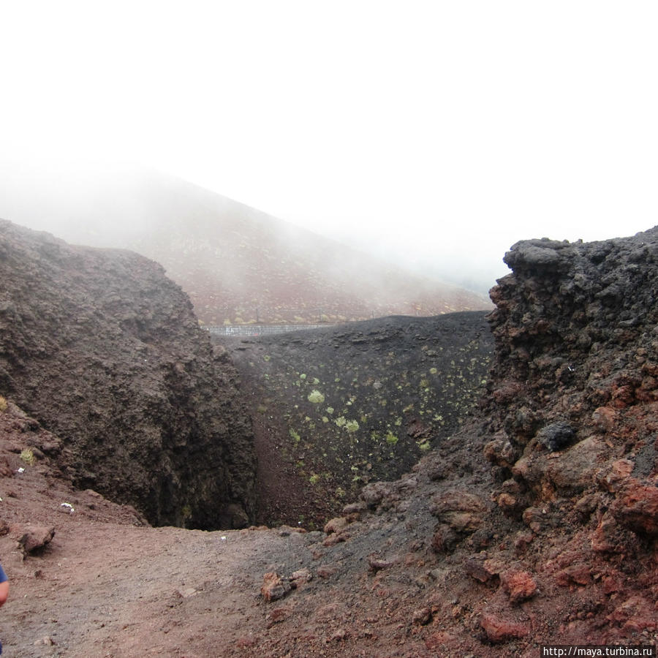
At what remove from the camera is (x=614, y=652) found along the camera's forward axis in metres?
2.74

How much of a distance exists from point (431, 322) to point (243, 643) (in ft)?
63.2

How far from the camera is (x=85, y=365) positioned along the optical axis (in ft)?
39.5

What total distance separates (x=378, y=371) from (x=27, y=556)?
15.2 meters

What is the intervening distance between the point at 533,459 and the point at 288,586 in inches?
119

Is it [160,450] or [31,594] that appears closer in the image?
[31,594]

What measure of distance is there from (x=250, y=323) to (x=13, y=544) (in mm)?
31226

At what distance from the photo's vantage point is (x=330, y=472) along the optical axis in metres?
16.4

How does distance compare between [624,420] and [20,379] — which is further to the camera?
[20,379]

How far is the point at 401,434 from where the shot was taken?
18.0 metres

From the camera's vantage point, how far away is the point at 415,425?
59.7ft

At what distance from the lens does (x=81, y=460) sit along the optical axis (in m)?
10.3

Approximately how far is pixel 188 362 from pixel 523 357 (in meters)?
9.87

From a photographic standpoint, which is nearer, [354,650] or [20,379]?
[354,650]

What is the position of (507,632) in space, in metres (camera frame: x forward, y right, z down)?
(3.30, 1.15, 1.95)

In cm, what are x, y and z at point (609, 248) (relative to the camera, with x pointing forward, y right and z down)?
(856, 469, -135)

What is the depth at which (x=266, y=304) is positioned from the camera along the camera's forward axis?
42.5 m

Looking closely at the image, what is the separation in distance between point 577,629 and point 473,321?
2009 cm

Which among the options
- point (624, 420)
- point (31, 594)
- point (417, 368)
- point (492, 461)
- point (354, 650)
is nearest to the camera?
point (354, 650)

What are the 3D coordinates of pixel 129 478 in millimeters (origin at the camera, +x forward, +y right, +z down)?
(10938, -4254, 3192)

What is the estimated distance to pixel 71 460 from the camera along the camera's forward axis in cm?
1007

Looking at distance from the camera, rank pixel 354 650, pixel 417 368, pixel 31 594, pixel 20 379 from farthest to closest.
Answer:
pixel 417 368 > pixel 20 379 > pixel 31 594 > pixel 354 650

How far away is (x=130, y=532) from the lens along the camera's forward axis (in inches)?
334
